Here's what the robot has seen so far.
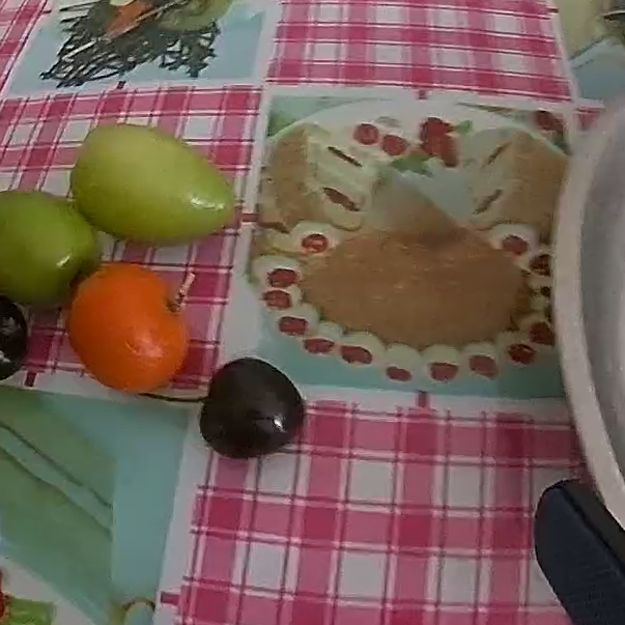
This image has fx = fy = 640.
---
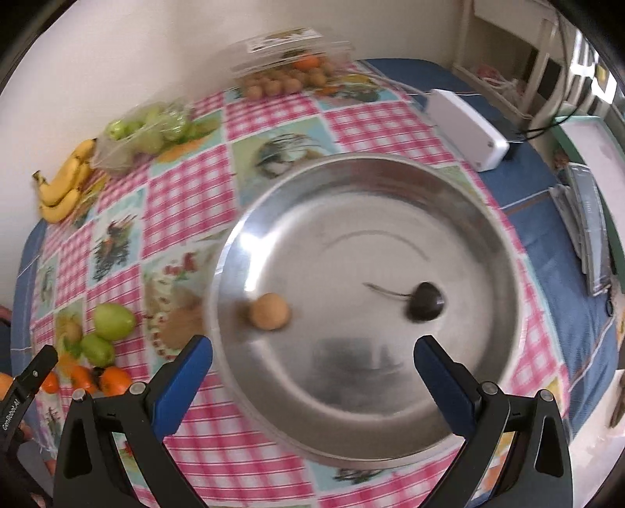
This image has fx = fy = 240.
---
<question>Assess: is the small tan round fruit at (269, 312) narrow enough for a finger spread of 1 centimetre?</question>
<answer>No.</answer>
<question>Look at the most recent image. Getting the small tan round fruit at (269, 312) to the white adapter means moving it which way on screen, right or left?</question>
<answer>Right.</answer>
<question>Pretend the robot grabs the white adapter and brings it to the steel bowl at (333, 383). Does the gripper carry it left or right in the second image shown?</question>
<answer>Left.</answer>
